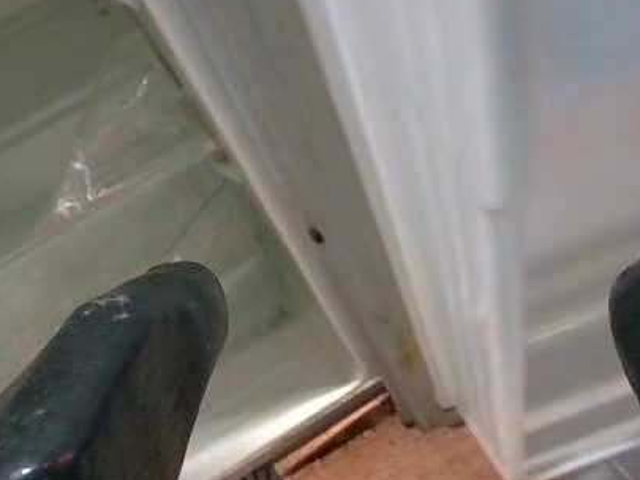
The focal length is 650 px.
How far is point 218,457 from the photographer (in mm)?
511

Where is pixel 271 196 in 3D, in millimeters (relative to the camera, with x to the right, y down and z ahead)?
(-21, -19, 282)

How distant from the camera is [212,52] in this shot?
0.731ft

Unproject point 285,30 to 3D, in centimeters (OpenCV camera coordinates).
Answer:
(-1.1, -6.7, 21.2)

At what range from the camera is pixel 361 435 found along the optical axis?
530 millimetres

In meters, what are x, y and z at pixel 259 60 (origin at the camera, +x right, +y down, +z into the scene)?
(-0.020, -0.061, 0.223)

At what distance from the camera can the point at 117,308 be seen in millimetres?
75

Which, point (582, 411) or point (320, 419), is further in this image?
point (320, 419)

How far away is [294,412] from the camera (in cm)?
51.5

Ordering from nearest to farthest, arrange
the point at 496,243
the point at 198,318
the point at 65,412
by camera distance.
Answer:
the point at 65,412 < the point at 198,318 < the point at 496,243

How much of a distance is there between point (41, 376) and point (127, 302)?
1.4 centimetres

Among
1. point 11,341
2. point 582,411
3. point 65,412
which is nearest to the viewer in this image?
point 65,412

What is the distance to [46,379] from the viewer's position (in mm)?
65

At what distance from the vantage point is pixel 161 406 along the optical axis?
0.08 m

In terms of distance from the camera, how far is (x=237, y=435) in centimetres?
51.7

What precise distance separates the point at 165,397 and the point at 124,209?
343mm

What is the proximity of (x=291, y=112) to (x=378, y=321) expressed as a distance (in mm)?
163

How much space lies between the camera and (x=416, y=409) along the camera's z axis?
0.49 m

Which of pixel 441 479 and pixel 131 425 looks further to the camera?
pixel 441 479

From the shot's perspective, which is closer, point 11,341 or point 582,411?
point 582,411

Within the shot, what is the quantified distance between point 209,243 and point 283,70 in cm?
25.8

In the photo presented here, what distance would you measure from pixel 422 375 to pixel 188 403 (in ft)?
1.18

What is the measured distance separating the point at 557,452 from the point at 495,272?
197 mm
